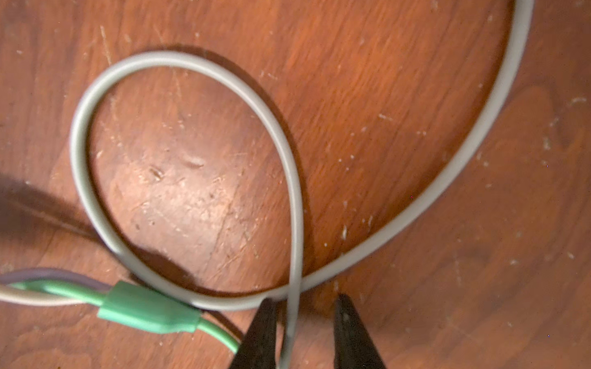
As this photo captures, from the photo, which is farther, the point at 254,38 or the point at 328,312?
the point at 328,312

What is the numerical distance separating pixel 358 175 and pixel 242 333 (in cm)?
7.0

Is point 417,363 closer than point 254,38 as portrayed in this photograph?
No

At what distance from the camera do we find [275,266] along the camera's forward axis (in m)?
0.098

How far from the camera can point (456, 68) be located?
0.073 meters

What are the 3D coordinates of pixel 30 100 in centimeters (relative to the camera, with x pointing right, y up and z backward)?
(-8.3, 2.5, -8.7)

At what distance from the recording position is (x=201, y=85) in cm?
8.1

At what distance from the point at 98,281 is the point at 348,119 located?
103 millimetres

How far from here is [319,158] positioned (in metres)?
0.085

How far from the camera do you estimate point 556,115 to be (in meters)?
0.075

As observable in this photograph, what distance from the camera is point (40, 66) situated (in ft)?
0.273

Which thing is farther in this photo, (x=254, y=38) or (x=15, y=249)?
(x=15, y=249)

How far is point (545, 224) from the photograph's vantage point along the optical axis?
0.085 meters

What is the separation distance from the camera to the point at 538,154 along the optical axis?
7.9cm

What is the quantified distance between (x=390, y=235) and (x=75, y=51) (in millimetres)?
110

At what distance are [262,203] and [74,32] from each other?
7.3 cm

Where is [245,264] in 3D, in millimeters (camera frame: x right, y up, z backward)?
(-17, -25, -99)

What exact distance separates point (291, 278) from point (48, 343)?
0.102 metres

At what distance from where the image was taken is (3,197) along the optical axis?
0.324ft

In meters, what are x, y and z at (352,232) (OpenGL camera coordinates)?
(0.019, -0.014, -0.092)

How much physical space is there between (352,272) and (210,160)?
0.059m
